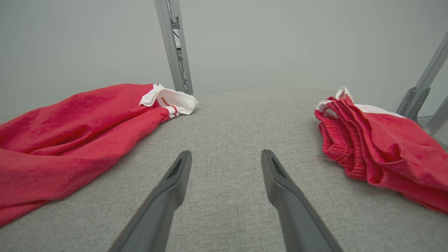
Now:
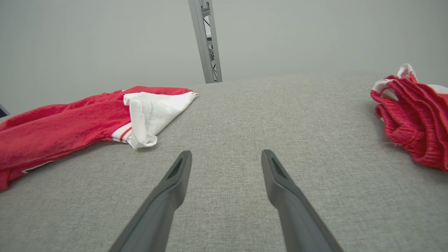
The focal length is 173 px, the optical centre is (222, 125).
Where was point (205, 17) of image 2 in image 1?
[175, 29]
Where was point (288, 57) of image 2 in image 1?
[254, 72]
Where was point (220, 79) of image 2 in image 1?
[191, 90]
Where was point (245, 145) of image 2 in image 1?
[197, 162]
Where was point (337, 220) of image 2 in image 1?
[271, 234]
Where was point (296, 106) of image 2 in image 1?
[251, 122]
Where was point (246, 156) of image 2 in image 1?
[197, 172]
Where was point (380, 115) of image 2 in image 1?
[321, 132]
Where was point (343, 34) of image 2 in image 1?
[303, 53]
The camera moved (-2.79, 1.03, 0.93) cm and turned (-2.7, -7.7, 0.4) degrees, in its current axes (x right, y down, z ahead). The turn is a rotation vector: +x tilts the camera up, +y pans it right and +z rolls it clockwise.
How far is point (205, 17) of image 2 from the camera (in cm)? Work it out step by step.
Same point in image 1: (175, 29)
Lens distortion: small
With the camera's turn undone = (175, 29) rotated by (2.7, 7.7, -0.4) degrees = (198, 21)
Parallax in x = 198 - 205 = -7 px, too small to triangulate
Depth ≈ 55.0 cm
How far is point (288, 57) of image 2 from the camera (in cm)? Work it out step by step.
Same point in image 1: (254, 72)
Lens distortion: small
With the camera's turn undone = (254, 72) rotated by (2.7, 7.7, -0.4) degrees = (279, 61)
Parallax in x = 279 - 288 = -9 px, too small to triangulate
Depth ≈ 60.2 cm
